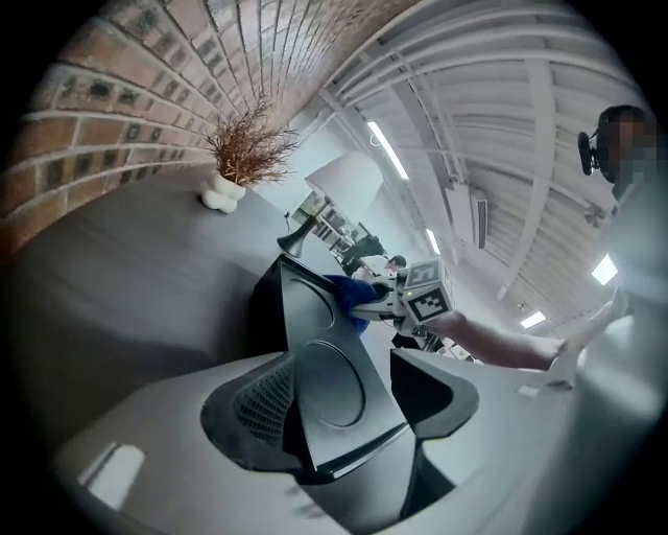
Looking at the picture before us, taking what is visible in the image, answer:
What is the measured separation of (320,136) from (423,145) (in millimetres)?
1999

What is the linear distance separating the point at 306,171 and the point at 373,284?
3402mm

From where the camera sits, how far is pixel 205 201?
0.929ft

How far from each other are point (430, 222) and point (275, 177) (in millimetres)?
4270

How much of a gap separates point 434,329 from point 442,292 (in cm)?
11.6

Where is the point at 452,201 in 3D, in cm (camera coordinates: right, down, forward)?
(198.6, -117.5, 226.3)

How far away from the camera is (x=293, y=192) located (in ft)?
10.209

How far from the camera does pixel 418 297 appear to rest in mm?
214

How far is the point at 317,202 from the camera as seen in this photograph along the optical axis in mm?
3446

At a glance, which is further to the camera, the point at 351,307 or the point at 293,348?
the point at 351,307

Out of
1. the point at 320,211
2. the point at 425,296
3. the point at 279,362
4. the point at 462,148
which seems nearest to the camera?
the point at 279,362

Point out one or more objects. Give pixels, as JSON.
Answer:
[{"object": "tray", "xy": [328, 387]}]

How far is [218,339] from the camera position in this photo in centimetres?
14.2

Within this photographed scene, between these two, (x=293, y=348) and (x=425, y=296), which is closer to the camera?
(x=293, y=348)

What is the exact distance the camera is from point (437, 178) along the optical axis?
213.7cm

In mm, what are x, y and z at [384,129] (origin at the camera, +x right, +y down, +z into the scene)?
(839, -2512, 2224)

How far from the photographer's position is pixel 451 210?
2492 mm

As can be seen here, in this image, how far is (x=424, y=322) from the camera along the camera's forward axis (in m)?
0.232
